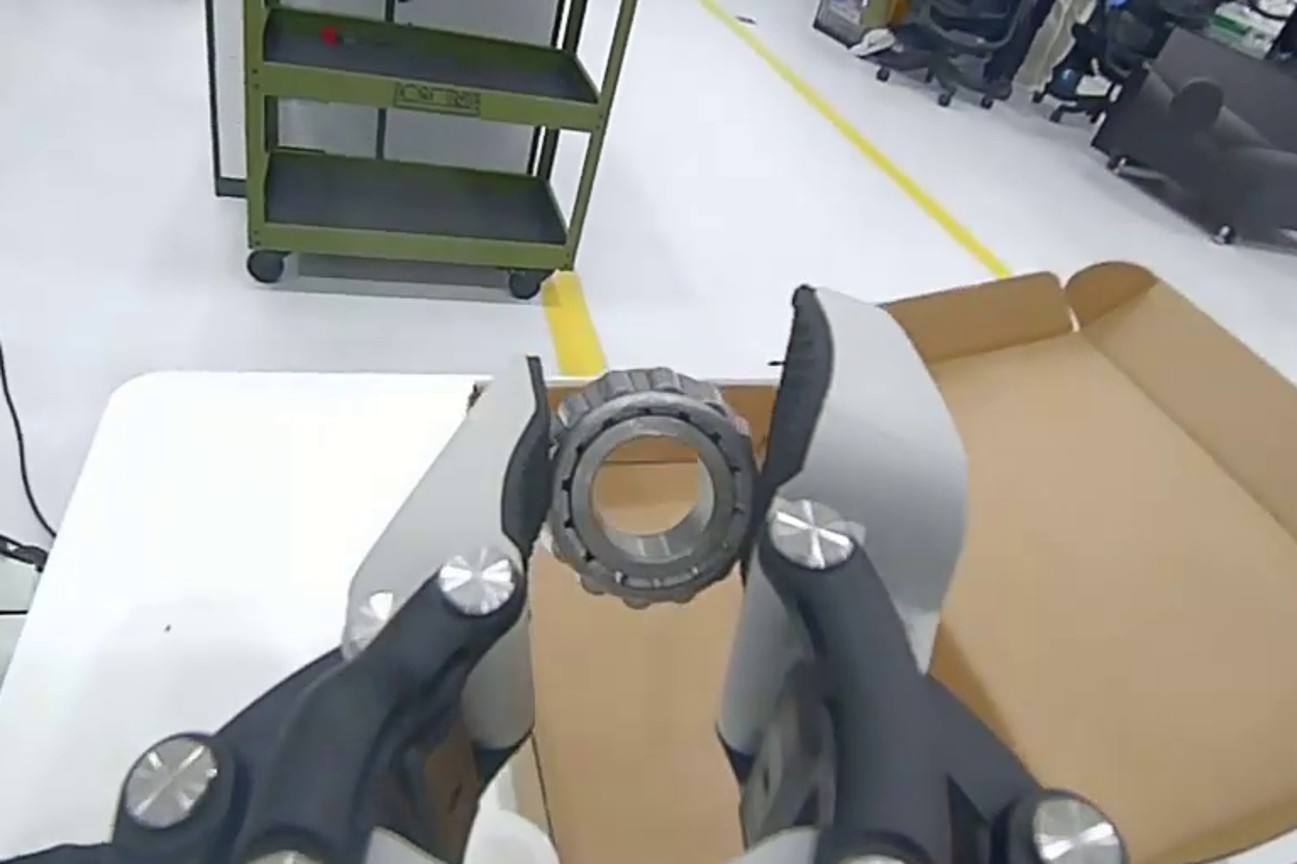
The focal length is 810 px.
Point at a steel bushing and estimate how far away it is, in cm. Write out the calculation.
Position in the image: (632, 402)
Edges: (646, 603), (660, 369)
Size in pixels = √((660 - 646)² + (603 - 369)²) = 234 px
Physical size ≈ 3.5 cm
Depth = focal length · physical size / size in pixels = 810 · 3.5 / 234 = 12.1 cm
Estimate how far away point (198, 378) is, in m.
0.53
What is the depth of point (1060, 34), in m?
3.45
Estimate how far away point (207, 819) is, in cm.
6.8
